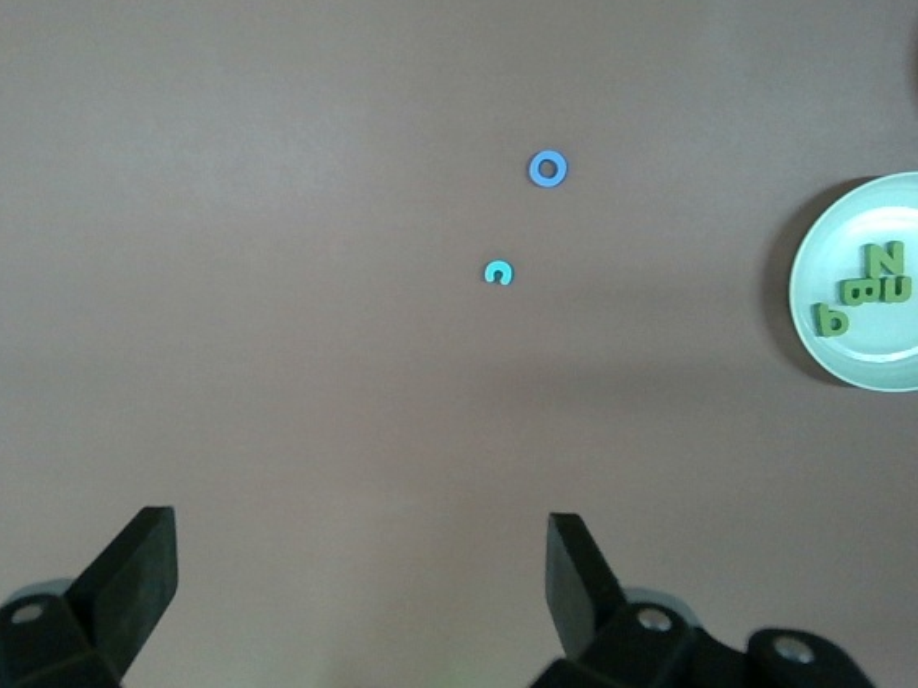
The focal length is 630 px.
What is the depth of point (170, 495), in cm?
65.5
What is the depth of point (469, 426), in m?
0.63
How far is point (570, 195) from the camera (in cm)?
58.7
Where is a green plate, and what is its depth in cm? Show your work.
Pixel: (835, 243)
Opposite edges: (852, 189), (852, 384)
Size in the image = 384 − 189 = 195 px
Physical size ≈ 17.8 cm
Distance = focal length × physical size / size in the image = 630 × 17.8 / 195 = 57.5 cm
